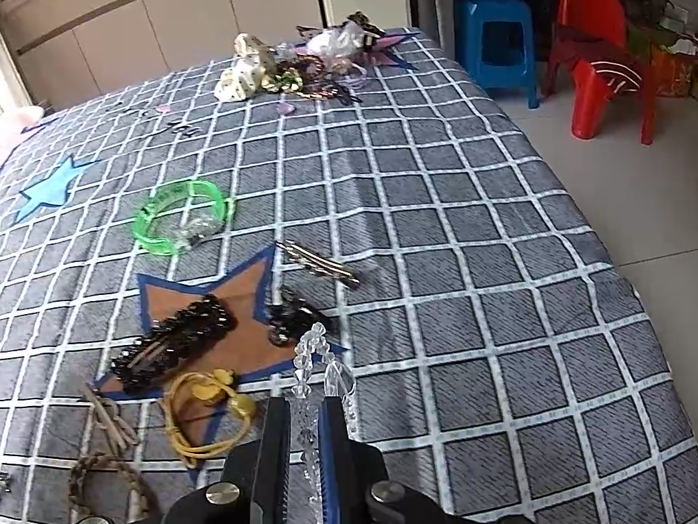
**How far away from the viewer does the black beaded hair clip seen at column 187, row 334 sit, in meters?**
0.244 metres

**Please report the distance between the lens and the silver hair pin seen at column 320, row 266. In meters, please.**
0.260 metres

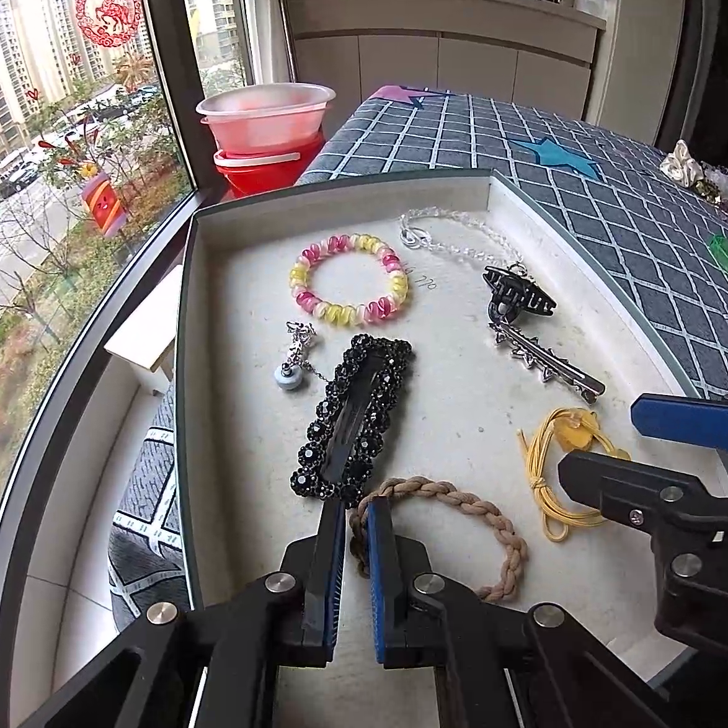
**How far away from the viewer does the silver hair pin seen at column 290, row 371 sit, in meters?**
0.160 metres

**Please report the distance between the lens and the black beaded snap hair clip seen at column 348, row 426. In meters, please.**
0.144 metres

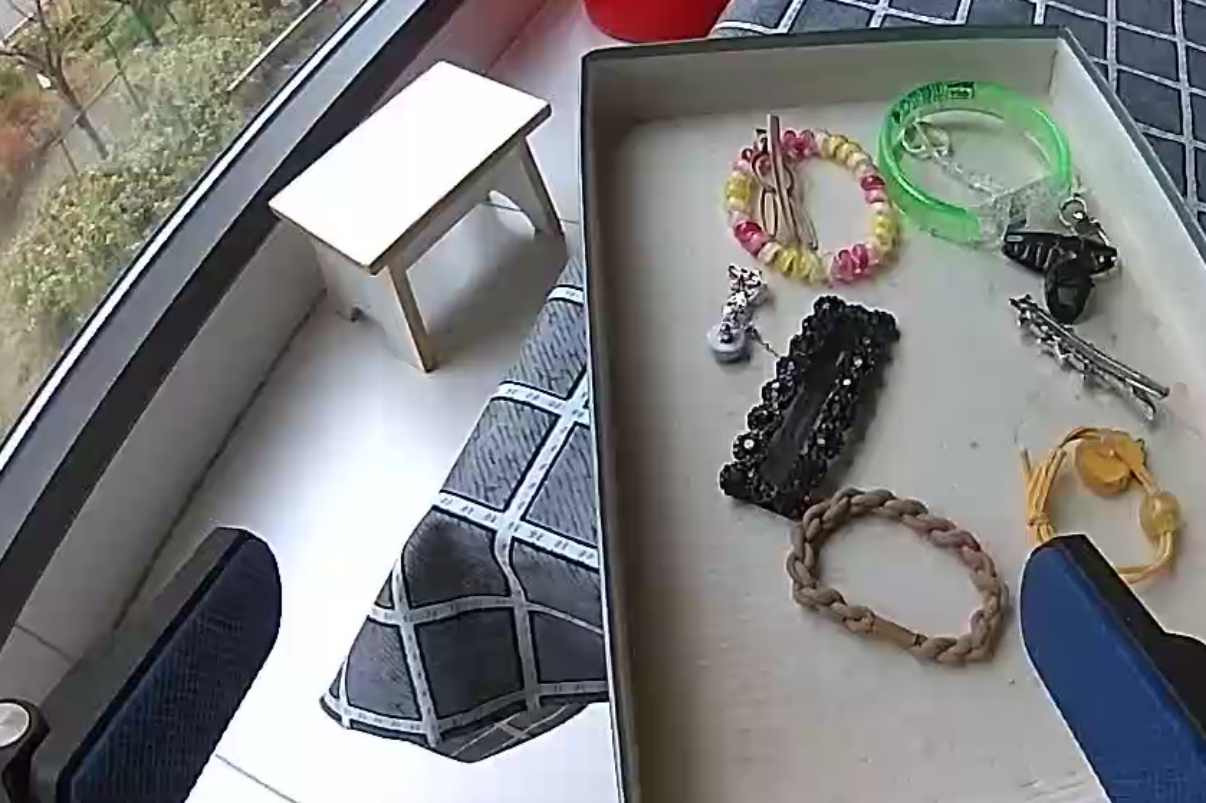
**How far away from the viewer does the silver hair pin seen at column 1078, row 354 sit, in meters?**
0.264 metres

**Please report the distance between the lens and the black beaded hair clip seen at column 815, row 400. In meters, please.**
0.260 metres

